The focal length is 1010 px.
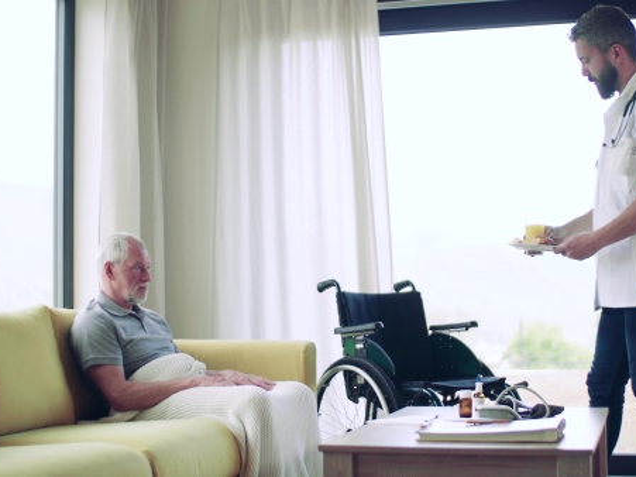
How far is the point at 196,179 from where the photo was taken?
15.4 feet

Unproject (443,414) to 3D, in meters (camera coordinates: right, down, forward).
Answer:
(0.32, 0.45, 2.59)

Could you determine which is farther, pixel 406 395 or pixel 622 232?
pixel 406 395

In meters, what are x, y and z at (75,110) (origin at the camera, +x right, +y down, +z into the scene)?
(-1.04, -0.55, 4.38)

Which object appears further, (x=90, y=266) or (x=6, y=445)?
(x=90, y=266)

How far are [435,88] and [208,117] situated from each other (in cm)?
105

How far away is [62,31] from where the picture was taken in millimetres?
4366

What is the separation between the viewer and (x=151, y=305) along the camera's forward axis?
4.50 m

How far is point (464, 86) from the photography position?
14.8ft

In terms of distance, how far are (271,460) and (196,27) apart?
255cm

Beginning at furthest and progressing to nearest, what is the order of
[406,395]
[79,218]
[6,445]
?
1. [79,218]
2. [406,395]
3. [6,445]

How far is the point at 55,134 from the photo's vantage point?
14.2 ft

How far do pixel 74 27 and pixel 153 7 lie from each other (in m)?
0.38

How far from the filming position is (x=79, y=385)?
3.00 m

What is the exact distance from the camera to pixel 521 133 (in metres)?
4.40

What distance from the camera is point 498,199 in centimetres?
441

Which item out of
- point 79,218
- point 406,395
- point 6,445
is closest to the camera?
point 6,445

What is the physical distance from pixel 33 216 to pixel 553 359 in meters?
2.26

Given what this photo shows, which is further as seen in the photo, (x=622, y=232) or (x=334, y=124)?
(x=334, y=124)

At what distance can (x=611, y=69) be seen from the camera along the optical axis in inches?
115

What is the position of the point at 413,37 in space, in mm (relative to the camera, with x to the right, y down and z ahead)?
(441, -924, 4615)

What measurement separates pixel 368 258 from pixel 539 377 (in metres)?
0.90

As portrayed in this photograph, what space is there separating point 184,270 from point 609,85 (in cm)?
236
